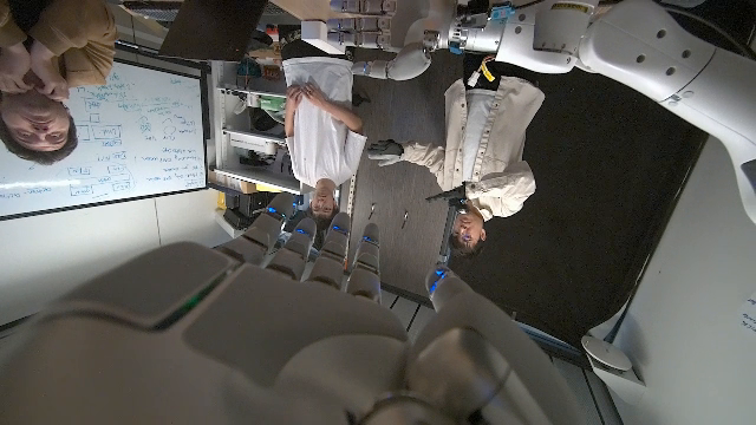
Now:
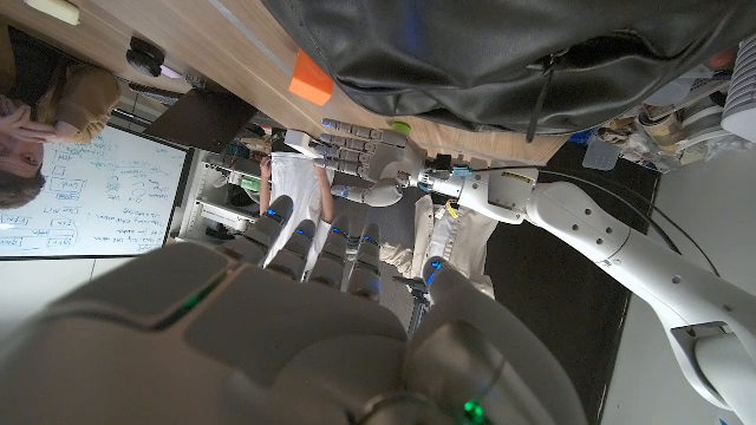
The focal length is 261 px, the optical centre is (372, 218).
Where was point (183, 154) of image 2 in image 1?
[197, 82]
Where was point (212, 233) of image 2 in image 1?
[245, 161]
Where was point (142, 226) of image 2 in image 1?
[183, 162]
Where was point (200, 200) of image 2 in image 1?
[226, 129]
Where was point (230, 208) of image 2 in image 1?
[256, 133]
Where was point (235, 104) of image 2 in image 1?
[239, 1]
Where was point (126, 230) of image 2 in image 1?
[171, 168]
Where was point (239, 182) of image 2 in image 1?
[258, 104]
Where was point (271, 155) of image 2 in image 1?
[283, 65]
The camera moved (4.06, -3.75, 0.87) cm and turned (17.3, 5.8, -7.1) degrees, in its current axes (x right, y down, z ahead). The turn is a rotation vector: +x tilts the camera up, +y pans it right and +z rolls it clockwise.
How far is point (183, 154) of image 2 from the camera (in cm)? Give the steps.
Same point in image 1: (197, 82)
Lens distortion: small, but non-square pixels can throw off triangulation
Depth ≈ 187.9 cm
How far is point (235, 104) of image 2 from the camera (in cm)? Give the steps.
Same point in image 1: (239, 1)
Lens distortion: small, but non-square pixels can throw off triangulation
Depth ≈ 76.3 cm
